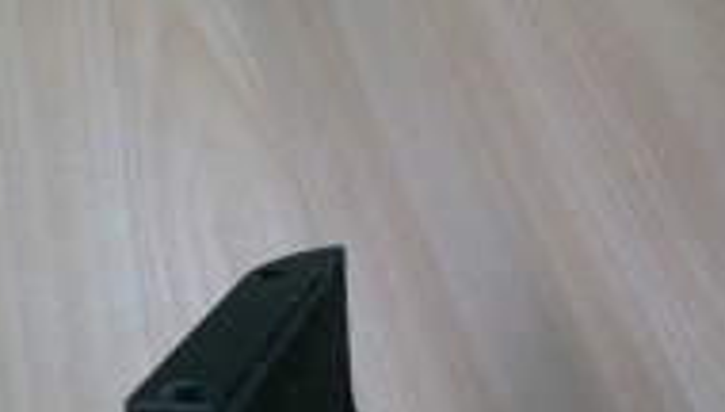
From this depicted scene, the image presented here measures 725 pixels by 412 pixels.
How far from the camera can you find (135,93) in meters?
0.210

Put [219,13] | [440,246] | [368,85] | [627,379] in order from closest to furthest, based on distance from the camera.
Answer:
[627,379] < [440,246] < [368,85] < [219,13]

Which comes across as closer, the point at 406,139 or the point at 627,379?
the point at 627,379

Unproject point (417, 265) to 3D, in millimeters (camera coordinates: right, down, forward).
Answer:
(12, 12, 169)

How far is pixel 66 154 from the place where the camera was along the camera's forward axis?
207 mm

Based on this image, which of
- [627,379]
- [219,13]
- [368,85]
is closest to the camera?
[627,379]

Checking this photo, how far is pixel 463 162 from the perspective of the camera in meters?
0.177

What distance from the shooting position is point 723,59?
0.556ft

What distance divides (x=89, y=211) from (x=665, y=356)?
12.9 centimetres

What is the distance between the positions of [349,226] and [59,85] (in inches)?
3.39

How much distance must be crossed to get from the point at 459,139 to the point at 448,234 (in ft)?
0.074

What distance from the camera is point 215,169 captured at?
19.4 cm

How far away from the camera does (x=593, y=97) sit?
0.174m

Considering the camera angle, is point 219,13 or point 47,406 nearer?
point 47,406

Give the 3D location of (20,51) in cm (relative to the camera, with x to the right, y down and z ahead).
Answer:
(-8.2, -3.8, 22.6)

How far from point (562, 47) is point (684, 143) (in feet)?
0.118

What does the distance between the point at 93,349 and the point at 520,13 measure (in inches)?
4.60

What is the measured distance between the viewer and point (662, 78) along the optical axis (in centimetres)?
17.2

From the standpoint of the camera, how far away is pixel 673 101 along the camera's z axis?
169 mm

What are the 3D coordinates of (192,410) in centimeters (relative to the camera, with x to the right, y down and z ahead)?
(-1.3, 1.6, 6.9)

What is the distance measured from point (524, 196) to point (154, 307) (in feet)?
0.263

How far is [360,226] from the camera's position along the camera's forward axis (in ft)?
0.581

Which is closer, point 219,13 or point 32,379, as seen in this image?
point 32,379
